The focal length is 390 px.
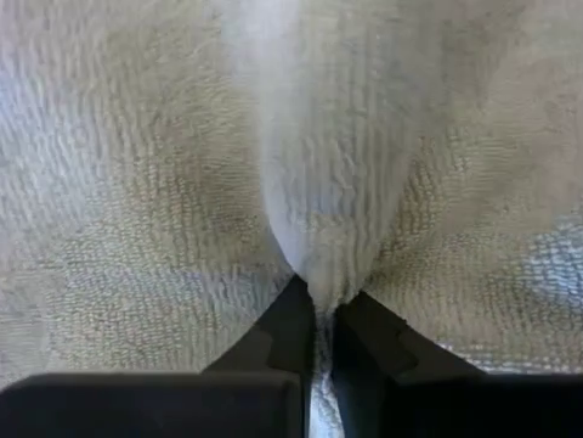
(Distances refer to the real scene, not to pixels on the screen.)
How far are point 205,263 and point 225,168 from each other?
2.5 centimetres

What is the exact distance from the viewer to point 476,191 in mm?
92

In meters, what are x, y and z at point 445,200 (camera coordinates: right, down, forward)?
(0.035, -0.004, 0.092)

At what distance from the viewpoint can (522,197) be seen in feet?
0.302

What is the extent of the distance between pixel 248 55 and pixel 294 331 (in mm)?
58

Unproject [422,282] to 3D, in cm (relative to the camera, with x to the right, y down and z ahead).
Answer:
(3.2, 1.6, 9.6)

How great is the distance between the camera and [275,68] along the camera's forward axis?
0.085 m

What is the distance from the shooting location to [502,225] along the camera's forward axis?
3.64 inches

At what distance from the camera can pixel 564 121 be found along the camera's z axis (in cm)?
9.1

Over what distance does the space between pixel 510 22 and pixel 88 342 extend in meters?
0.126

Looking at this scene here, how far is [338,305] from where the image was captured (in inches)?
3.38

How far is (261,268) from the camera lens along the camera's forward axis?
0.313 ft

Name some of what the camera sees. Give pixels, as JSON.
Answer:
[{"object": "towel", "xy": [334, 158]}]

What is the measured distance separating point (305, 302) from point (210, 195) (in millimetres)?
34

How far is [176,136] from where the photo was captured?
3.54 inches
